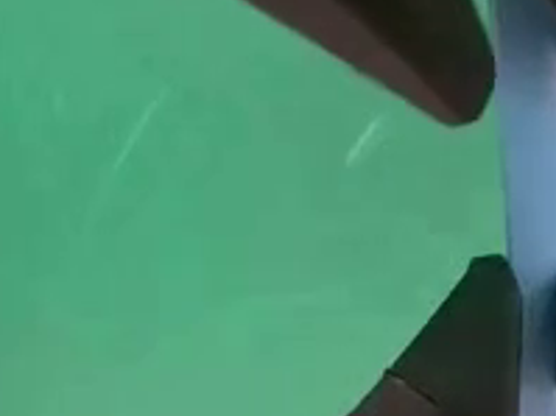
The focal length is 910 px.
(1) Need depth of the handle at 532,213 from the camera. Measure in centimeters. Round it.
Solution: 10cm.
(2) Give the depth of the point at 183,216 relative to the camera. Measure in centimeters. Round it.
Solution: 21cm.
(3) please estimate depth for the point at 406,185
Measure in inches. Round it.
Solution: 7in.
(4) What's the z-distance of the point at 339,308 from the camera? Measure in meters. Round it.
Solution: 0.19m.
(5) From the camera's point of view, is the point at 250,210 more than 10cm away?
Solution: Yes.
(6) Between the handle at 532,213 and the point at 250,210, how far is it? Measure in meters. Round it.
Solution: 0.10m.
